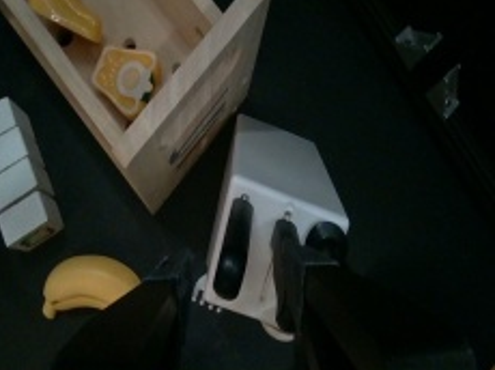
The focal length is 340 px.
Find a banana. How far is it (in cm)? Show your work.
Position in the image: (95, 282)
Edge pixels: (44, 290), (133, 275)
Apparent size = sqrt((133 - 44)**2 + (290 - 275)**2) = 90 px
Real size ~ 7.3 cm
Distance = focal length * real size / apparent size = 340 * 7.3 / 90 = 27.6 cm
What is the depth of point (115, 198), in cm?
30.5
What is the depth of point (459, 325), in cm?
30.9
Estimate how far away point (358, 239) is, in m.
0.313
